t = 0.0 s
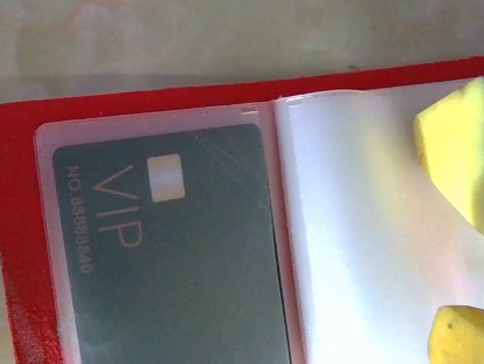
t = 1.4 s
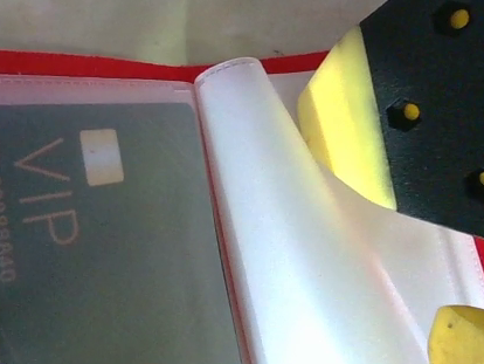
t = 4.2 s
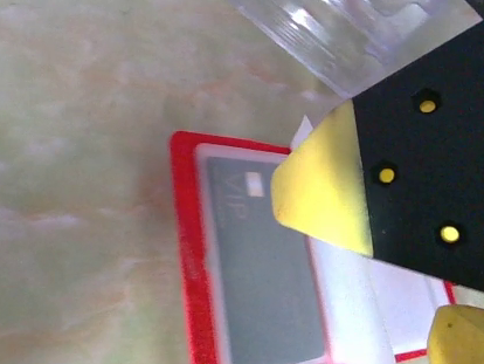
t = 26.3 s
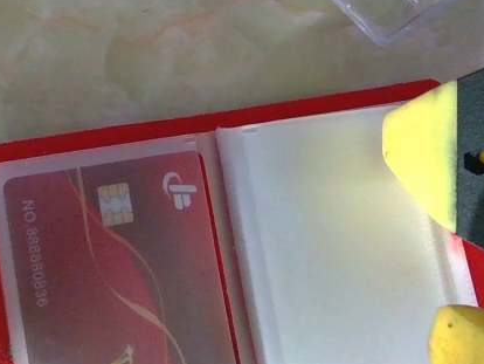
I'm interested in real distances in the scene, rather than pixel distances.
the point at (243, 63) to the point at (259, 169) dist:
36 mm.
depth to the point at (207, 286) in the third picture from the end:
108 mm.
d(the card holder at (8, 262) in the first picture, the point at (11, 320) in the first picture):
13 mm.
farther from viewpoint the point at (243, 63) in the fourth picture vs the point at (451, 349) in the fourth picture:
The point at (243, 63) in the fourth picture.
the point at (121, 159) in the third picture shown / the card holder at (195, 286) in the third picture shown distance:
62 mm.
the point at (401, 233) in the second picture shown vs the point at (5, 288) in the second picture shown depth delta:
52 mm.
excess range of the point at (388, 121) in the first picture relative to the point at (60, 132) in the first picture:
25 mm.
